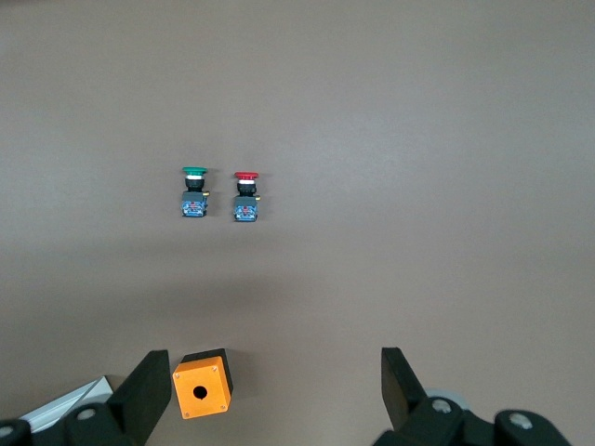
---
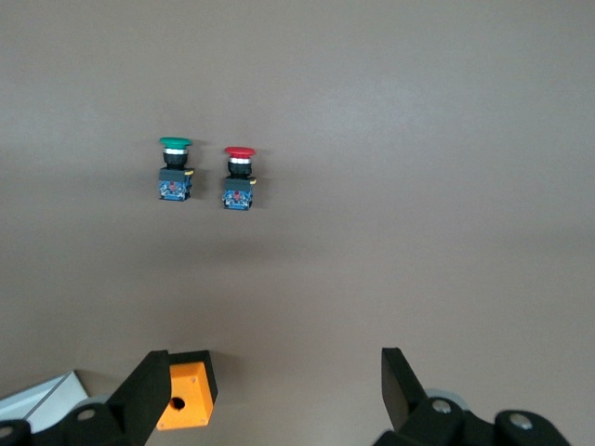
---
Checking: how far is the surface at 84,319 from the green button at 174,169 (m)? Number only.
0.277

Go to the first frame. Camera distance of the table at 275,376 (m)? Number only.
0.627

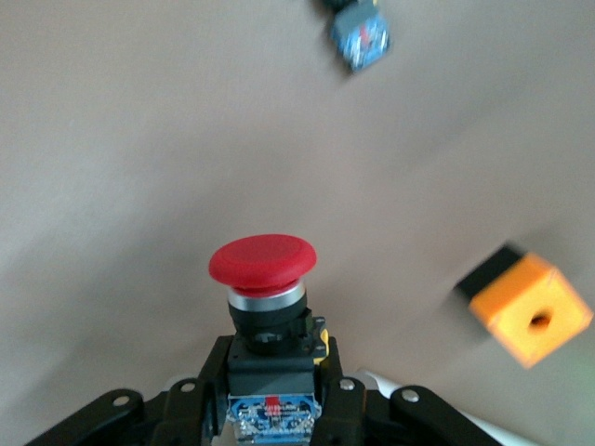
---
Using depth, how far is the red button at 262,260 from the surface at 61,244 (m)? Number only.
0.283

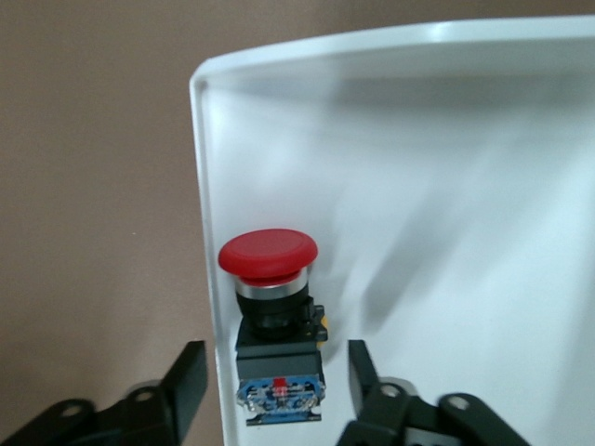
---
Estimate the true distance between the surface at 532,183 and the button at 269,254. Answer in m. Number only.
0.138

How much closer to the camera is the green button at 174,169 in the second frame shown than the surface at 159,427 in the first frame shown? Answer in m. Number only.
0.178

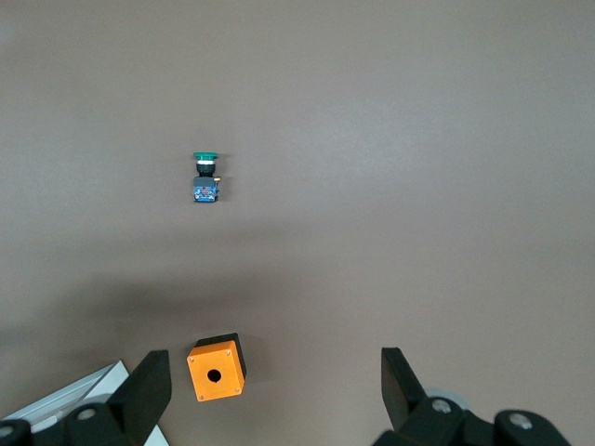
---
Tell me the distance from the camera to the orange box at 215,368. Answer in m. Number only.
0.565

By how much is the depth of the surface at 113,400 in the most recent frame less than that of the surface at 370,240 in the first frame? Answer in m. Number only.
0.491

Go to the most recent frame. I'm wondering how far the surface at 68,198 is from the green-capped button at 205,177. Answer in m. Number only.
0.243

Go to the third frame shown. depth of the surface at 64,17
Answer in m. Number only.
0.262

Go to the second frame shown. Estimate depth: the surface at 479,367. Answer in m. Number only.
0.536

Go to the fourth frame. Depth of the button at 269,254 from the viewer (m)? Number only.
0.154

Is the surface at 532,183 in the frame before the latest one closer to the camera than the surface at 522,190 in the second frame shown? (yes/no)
Yes.

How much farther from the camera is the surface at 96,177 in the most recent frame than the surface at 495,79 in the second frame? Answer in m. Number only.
0.150

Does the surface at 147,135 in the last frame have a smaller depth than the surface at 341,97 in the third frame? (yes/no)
No.

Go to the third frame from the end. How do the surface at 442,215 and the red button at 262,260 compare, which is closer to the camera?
red button at 262,260

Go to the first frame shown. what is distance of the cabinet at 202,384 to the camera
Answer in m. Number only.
0.559

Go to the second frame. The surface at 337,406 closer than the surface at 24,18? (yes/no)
No.

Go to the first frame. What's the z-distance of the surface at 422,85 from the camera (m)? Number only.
0.581

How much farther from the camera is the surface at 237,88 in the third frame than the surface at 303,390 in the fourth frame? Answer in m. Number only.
0.124

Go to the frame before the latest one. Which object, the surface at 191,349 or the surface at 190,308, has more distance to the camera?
surface at 190,308

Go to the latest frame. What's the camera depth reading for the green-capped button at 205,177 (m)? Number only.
0.571

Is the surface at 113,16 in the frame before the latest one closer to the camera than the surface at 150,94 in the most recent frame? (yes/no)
Yes.

